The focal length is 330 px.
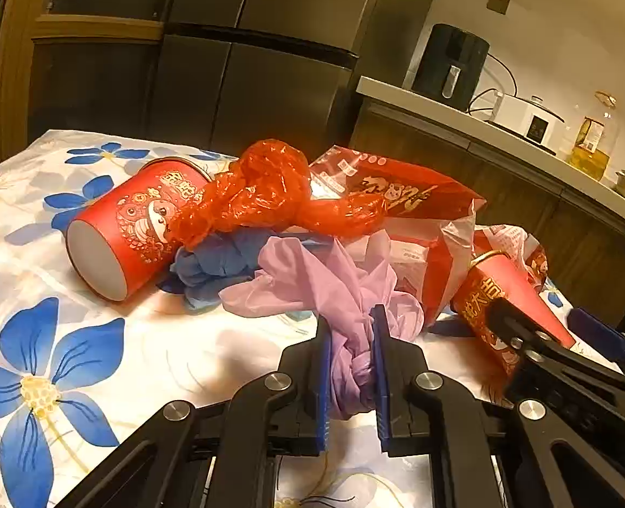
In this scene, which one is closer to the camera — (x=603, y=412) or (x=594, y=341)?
(x=603, y=412)

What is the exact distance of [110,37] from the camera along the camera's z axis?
765 mm

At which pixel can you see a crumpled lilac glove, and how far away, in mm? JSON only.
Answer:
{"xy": [323, 283], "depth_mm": 124}

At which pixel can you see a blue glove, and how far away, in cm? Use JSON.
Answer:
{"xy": [214, 269], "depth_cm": 19.4}

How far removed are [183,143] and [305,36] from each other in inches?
20.85

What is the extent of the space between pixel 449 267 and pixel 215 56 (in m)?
0.952

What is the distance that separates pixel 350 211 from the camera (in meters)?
0.230

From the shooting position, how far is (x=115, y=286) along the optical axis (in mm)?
155

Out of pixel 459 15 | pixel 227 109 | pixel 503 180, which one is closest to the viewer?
pixel 503 180

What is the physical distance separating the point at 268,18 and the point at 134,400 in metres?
0.910

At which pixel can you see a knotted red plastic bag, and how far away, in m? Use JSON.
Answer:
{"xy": [268, 196], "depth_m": 0.177}

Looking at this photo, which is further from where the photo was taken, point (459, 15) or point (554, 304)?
point (459, 15)

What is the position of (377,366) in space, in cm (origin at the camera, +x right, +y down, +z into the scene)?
(1.8, 3.2, 9.0)

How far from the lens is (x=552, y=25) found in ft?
2.820

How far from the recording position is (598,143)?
822 mm

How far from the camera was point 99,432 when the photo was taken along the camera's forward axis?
0.104 meters

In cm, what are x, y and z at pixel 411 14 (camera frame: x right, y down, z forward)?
(32.4, -83.6, 91.6)

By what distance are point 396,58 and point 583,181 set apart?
2.463 feet

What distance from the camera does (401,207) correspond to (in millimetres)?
234

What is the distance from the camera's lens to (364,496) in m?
0.118
